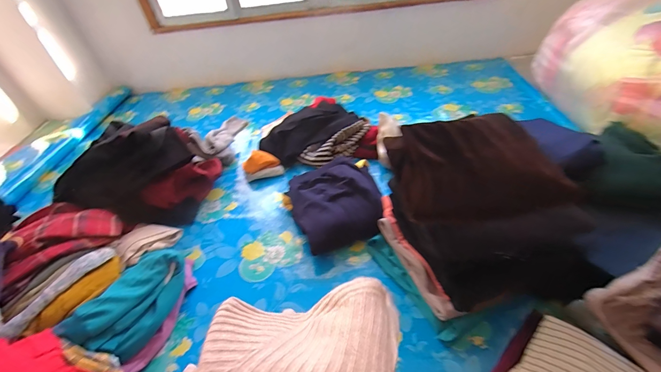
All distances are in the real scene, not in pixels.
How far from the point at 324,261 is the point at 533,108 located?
1.144m

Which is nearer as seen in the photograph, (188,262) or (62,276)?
(62,276)

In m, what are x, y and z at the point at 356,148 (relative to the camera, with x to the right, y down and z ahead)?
(0.101, -0.147, 1.170)

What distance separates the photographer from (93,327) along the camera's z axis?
2.124ft

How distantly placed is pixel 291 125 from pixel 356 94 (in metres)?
0.494

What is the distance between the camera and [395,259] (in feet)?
2.716

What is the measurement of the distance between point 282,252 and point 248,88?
1142mm

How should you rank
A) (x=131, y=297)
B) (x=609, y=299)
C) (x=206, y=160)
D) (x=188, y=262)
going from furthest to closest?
(x=206, y=160)
(x=188, y=262)
(x=131, y=297)
(x=609, y=299)

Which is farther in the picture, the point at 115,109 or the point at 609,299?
the point at 115,109

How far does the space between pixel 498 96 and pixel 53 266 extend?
172.2 cm

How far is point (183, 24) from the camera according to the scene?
147.0 centimetres

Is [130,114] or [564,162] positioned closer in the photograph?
[564,162]

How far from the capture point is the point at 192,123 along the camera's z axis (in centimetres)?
149.3

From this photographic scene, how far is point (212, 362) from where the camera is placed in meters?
0.297

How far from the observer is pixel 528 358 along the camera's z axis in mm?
549

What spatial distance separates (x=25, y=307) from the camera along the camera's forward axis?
0.656 meters

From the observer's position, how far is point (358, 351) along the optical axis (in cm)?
31.3

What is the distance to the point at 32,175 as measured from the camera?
47.60 inches

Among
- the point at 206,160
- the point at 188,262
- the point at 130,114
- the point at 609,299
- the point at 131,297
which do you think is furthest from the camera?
the point at 130,114

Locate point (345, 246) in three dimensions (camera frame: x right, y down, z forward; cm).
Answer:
(4.4, 17.7, 87.2)

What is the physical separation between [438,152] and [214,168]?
2.711 feet

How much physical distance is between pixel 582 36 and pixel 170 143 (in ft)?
4.860

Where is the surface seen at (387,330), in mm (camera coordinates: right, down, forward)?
(69, 174, 362)
